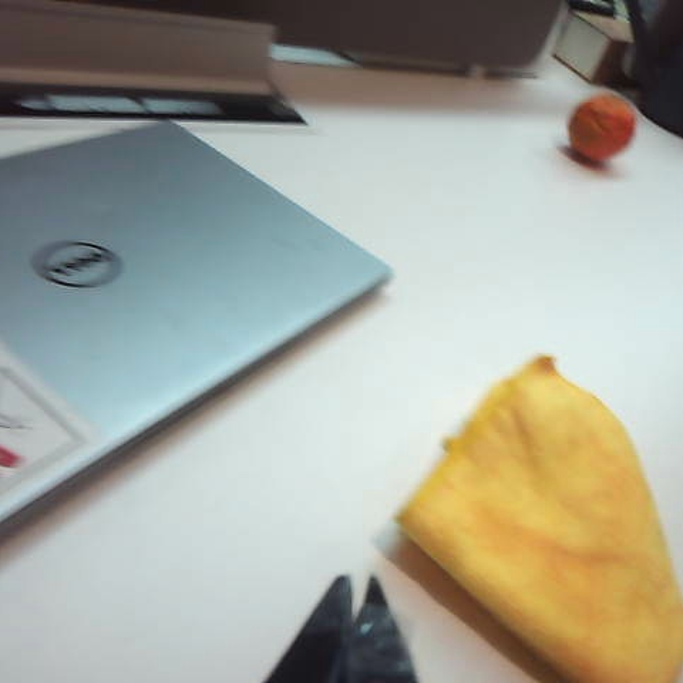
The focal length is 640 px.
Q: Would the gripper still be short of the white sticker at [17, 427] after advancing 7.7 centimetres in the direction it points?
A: yep
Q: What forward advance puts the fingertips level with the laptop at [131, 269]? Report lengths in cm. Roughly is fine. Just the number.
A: 28
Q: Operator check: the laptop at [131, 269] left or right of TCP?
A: left
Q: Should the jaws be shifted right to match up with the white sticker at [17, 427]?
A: nope
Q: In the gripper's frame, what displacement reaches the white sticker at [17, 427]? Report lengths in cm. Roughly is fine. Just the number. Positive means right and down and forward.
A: -17, 9, 16
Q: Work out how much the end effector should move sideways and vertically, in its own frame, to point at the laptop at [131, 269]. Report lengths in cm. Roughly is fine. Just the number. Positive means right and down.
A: -16, 7
